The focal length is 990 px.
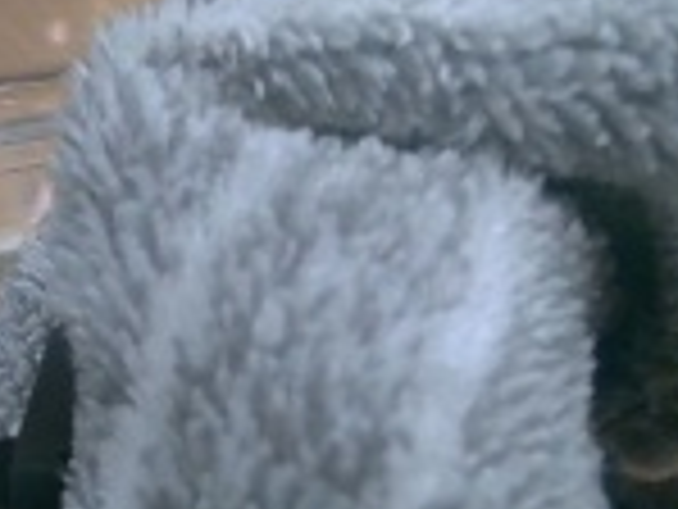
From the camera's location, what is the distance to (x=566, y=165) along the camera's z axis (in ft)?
0.263

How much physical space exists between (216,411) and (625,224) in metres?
0.035

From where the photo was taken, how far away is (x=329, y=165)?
0.265ft

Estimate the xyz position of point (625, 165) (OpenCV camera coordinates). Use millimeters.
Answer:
(21, -6, 79)

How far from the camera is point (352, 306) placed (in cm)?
7.4

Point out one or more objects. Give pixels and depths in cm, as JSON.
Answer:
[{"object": "grey fluffy cloth", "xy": [489, 238], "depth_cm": 7.8}]

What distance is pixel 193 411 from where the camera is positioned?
7.3 cm

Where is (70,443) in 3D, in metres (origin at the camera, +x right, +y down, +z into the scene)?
(-0.022, 0.015, 0.078)

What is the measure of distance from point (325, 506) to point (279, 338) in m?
0.013

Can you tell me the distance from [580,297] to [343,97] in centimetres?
2.4

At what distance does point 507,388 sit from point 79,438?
3.3cm

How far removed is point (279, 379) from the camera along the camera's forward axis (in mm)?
72

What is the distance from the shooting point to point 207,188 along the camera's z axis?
3.18 inches

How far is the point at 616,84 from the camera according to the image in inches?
3.02

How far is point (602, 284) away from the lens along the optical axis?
3.29 inches
